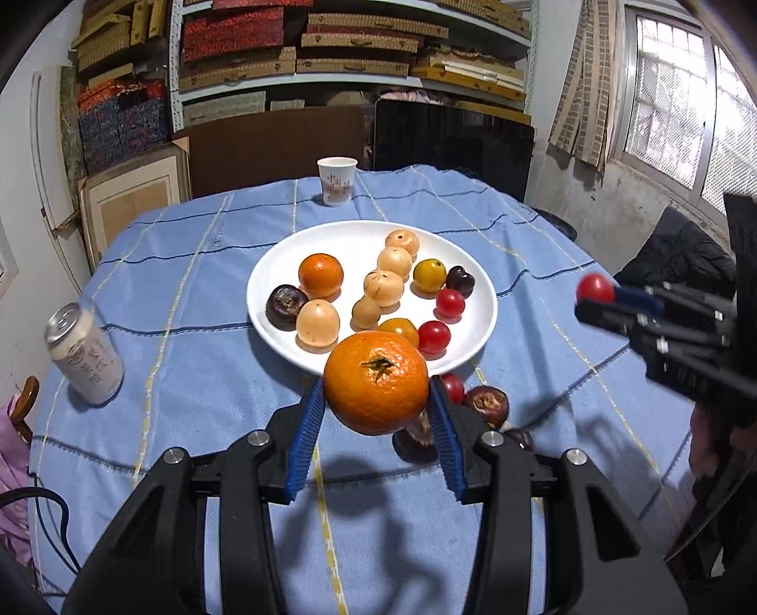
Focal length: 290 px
Q1. If the camera's view of one object were obstructed by the other after lining them up, which would be doing the obstructing, the paper cup or the large orange mandarin at (377, 382)?
A1. The large orange mandarin

Q2. Assuming identical actual sizes, which would cover fewer pixels: the paper cup or the large orange mandarin at (377, 382)?
A2. The paper cup

